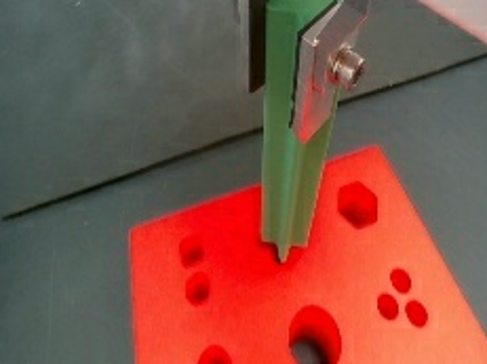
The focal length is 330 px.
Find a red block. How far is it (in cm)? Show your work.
Pixel: (403, 348)
Endpoints: (133, 288), (456, 288)
Size in the image = 456 − 133 = 323 px
Real size ≈ 23.7 cm
Depth = focal length × real size / size in the image = 330 × 23.7 / 323 = 24.2 cm
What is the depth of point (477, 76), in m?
0.44
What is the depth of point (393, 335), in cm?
22.4
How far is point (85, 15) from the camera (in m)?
0.33
